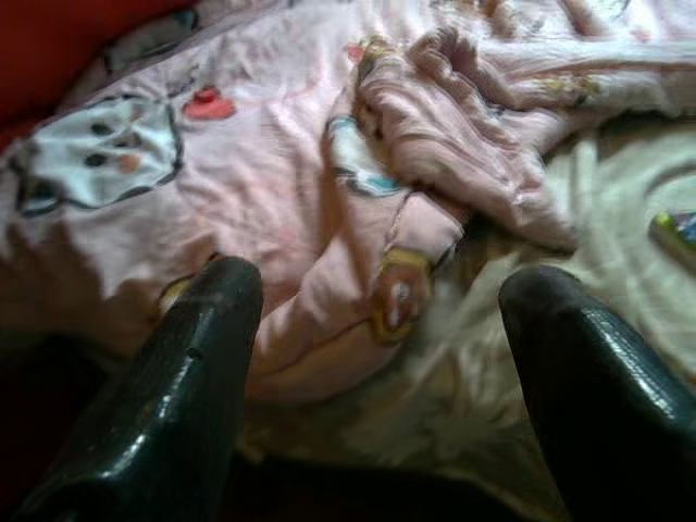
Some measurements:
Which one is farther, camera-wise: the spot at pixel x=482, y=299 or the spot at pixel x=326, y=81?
The spot at pixel x=326, y=81.
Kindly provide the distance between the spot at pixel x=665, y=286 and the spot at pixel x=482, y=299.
Approximately 0.171 m.
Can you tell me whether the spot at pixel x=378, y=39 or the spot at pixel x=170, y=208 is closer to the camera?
The spot at pixel x=170, y=208.
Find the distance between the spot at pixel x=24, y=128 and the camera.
Approximately 0.552 m.
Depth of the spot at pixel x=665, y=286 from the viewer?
Approximately 0.390 m.
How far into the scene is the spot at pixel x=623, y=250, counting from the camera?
Approximately 0.423 m.
